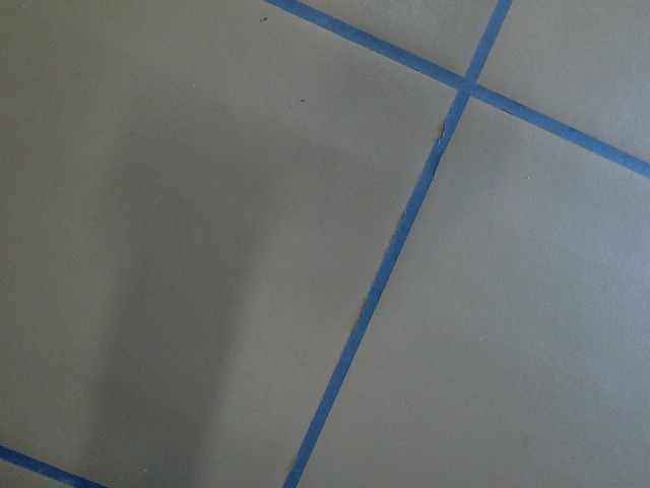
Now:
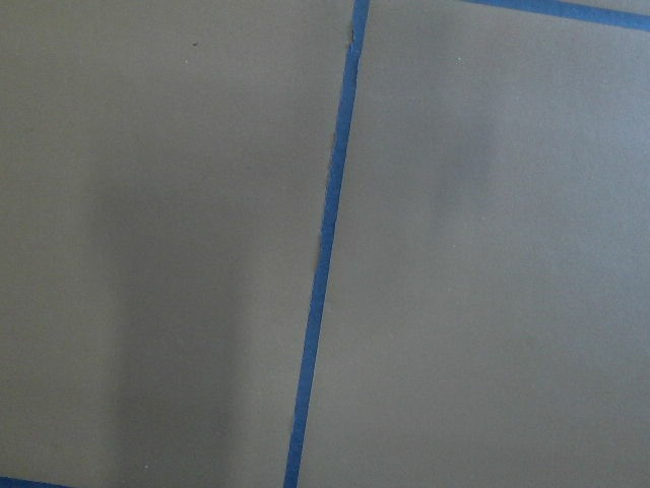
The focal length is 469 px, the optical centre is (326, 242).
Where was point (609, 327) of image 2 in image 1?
[595, 445]
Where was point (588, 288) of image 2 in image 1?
[586, 405]
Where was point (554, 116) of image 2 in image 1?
[595, 248]
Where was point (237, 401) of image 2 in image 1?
[248, 429]
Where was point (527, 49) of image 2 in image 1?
[587, 185]
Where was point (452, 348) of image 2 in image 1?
[455, 429]
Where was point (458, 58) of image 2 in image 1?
[527, 176]
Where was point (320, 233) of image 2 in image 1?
[366, 296]
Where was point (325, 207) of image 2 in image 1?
[377, 275]
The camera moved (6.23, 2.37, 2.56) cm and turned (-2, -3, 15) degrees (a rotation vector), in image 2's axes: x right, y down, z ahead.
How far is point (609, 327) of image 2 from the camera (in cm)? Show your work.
Same point in image 1: (595, 445)
Lens distortion: small
With the camera's turn undone = (595, 445) rotated by (2, 3, -15) degrees = (668, 352)
Disparity in x = 668 - 609 = 59 px
Pixels from centre = 668 - 326 = 342 px
Depth = (focal length * move right - pixels from centre * move ahead) / disparity = (469 * 6.23 - 342 * 2.56) / 59 = (2921.87 - 875.52) / 59 = 2046.35 / 59 = 34.7 cm
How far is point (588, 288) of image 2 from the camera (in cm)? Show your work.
Same point in image 1: (586, 405)
Lens distortion: small
With the camera's turn undone = (586, 405) rotated by (2, 3, -15) degrees = (649, 315)
Disparity in x = 649 - 588 = 61 px
Pixels from centre = 649 - 326 = 323 px
Depth = (focal length * move right - pixels from centre * move ahead) / disparity = (469 * 6.23 - 323 * 2.56) / 61 = (2921.87 - 826.88) / 61 = 2094.99 / 61 = 34.3 cm
